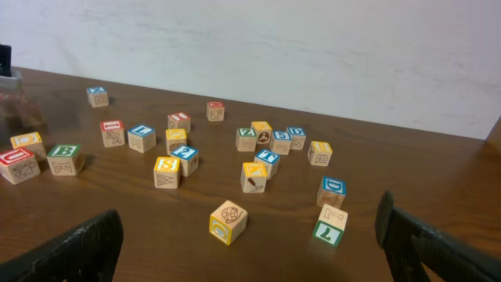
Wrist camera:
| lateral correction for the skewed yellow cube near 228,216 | left |
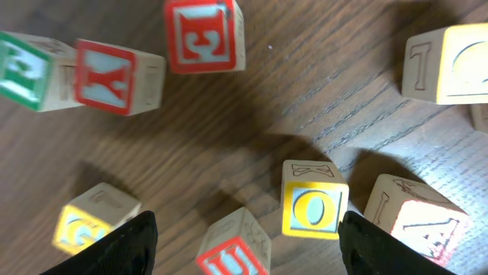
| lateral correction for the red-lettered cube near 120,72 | left |
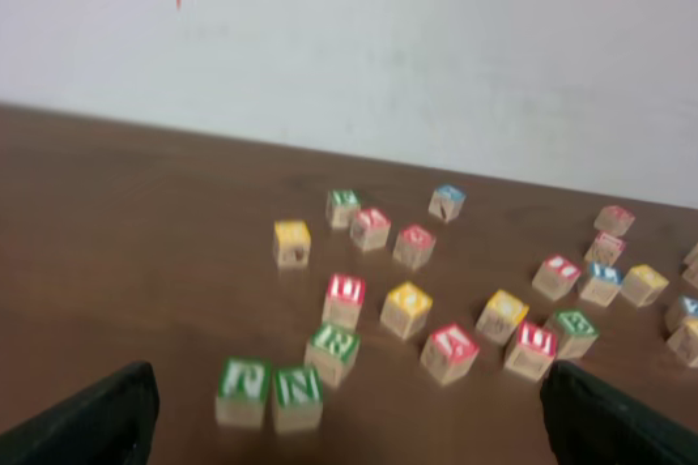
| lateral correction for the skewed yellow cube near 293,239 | left |
